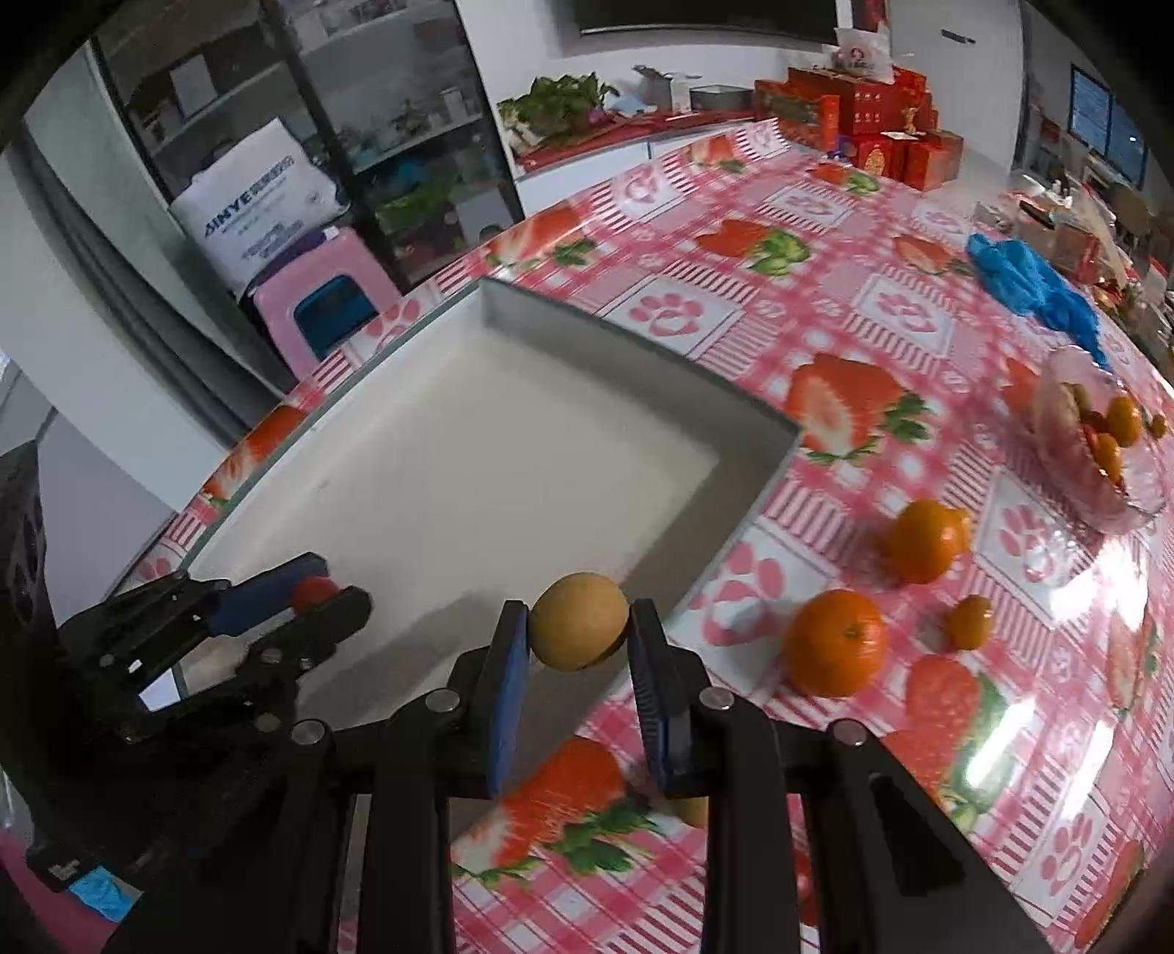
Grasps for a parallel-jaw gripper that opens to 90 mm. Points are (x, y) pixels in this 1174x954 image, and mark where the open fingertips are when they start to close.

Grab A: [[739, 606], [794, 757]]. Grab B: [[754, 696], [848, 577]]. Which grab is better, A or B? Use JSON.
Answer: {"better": "B", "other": "slips"}

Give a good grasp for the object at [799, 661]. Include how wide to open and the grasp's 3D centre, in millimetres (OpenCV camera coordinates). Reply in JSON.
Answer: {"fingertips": [[792, 582], [855, 722]], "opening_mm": 61, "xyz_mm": [93, 55, 142]}

